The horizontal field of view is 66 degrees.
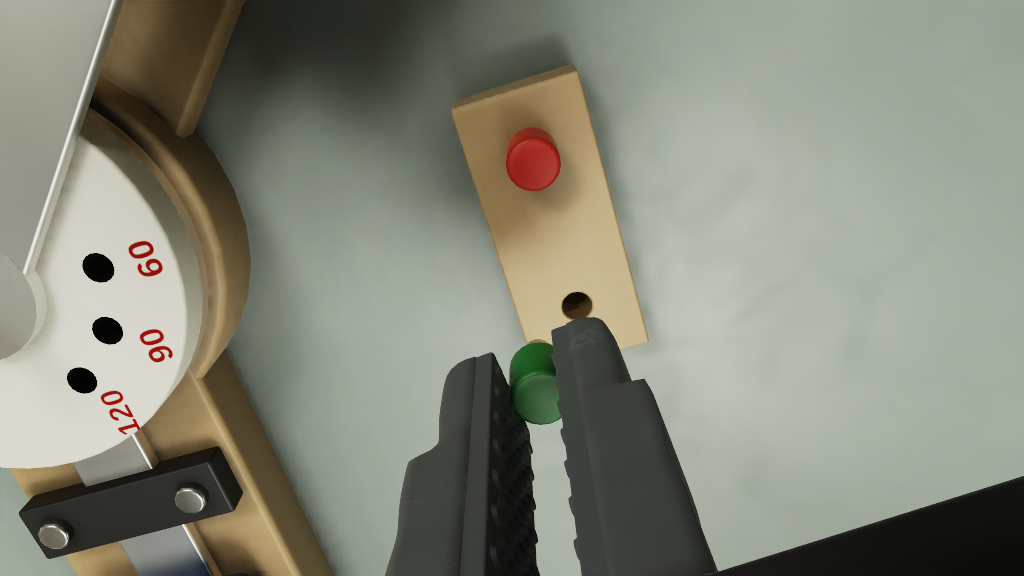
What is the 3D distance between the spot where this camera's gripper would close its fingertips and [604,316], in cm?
4.8

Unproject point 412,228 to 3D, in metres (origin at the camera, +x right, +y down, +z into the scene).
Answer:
(-0.026, -0.015, 0.204)

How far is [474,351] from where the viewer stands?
0.22 metres

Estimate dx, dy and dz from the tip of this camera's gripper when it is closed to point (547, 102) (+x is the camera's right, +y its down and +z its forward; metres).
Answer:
(0.003, -0.060, 0.024)

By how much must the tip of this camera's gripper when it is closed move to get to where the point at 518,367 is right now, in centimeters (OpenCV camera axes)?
(-0.4, -0.3, -0.3)

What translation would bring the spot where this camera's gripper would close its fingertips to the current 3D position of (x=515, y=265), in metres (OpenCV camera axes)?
(-0.005, -0.024, 0.038)

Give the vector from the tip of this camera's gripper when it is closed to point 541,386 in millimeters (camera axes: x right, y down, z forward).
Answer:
(0, 0, -7)

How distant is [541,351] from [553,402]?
0.01 meters

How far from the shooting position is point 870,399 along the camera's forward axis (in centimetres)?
22.3

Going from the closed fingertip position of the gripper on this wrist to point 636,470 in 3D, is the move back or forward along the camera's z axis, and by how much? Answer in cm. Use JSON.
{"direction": "back", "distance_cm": 5.4}

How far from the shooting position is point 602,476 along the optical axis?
0.335 ft

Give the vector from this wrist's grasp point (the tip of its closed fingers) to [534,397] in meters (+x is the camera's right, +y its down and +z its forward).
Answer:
(-0.001, 0.002, -0.006)

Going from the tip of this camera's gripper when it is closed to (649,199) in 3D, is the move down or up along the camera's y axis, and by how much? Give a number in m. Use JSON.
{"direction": "up", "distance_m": 0.041}

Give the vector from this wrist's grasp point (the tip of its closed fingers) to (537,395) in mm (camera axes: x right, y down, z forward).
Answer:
(-1, 2, -6)

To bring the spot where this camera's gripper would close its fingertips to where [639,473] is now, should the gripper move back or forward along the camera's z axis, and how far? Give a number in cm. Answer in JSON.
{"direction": "back", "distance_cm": 5.5}

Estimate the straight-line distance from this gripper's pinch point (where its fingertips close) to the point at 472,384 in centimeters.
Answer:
1.9

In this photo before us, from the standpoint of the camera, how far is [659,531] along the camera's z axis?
8.9 centimetres

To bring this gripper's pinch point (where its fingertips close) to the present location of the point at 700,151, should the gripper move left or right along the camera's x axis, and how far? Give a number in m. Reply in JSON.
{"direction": "right", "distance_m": 0.041}
